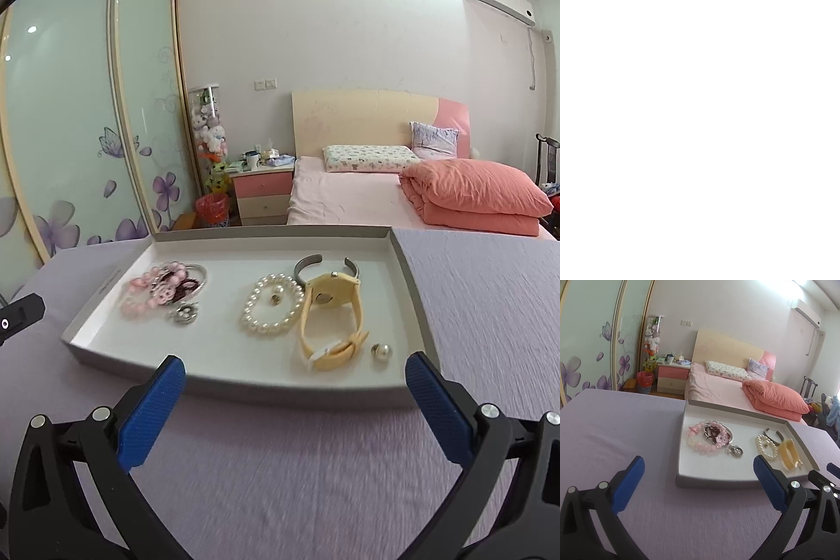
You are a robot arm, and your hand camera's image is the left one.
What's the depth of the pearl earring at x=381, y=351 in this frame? approximately 184 millimeters
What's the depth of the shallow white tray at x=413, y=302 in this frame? approximately 202 millimeters
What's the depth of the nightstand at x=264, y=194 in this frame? approximately 1868 millimeters
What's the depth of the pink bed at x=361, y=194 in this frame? approximately 1262 millimeters
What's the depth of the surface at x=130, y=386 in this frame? approximately 189 millimeters
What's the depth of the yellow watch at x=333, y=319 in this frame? approximately 228 millimeters
